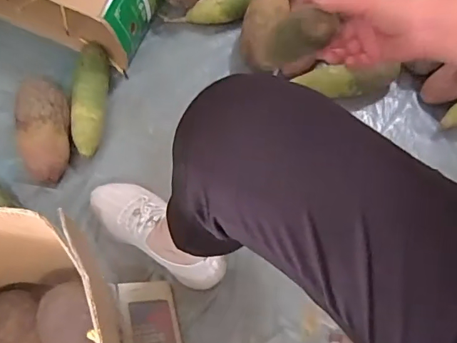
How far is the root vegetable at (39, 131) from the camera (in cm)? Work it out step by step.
Edges: (41, 77), (43, 184)
True size ~ 17.5 cm
Size in the image = sqrt((43 - 41)**2 + (184 - 77)**2) = 107 px
Focal length ~ 460 px
Distance = focal length * true size / size in the image = 460 * 17.5 / 107 = 75.2 cm
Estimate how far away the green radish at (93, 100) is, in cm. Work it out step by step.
Edges: (95, 43), (83, 157)
True size ~ 19.7 cm
Size in the image = sqrt((95 - 83)**2 + (157 - 43)**2) = 115 px
Distance = focal length * true size / size in the image = 460 * 19.7 / 115 = 78.8 cm
